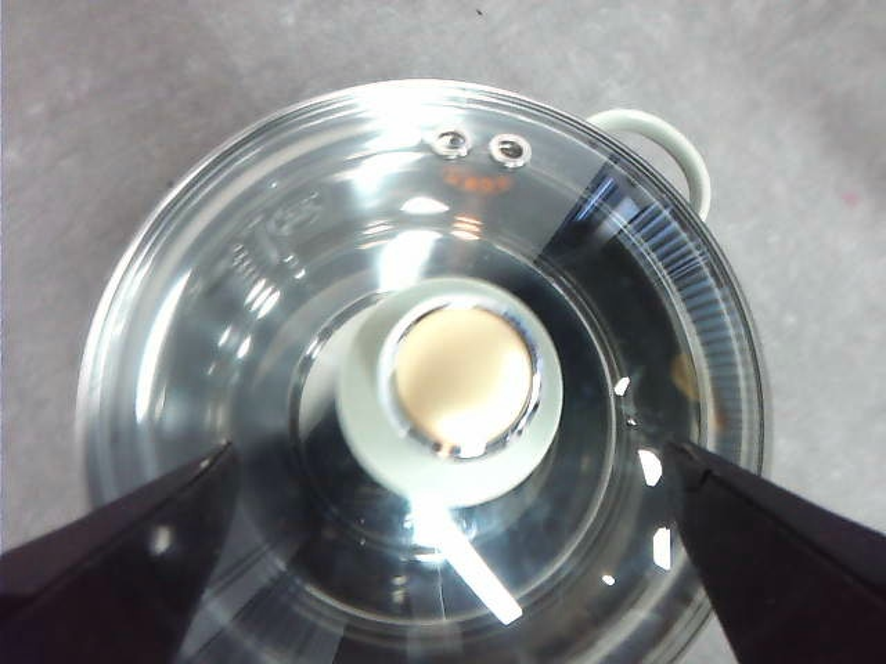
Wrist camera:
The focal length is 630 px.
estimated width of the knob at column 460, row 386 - 38 mm
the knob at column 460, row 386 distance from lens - 174 mm
